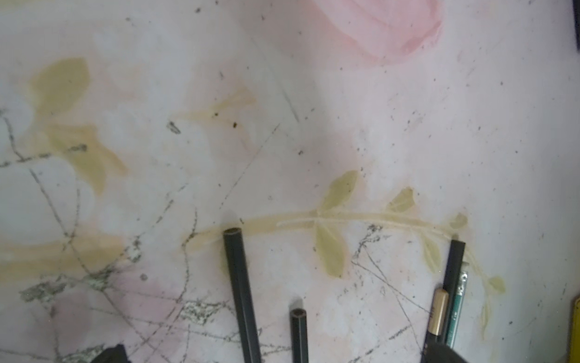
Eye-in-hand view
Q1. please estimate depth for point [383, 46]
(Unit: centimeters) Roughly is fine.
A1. 16 centimeters

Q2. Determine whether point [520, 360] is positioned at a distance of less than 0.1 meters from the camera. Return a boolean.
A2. false

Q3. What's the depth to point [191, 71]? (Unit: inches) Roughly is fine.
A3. 4 inches

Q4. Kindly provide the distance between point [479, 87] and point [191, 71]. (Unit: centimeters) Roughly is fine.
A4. 18 centimeters

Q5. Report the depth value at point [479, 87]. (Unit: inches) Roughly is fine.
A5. 8 inches

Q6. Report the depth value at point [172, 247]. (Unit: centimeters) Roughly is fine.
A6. 11 centimeters

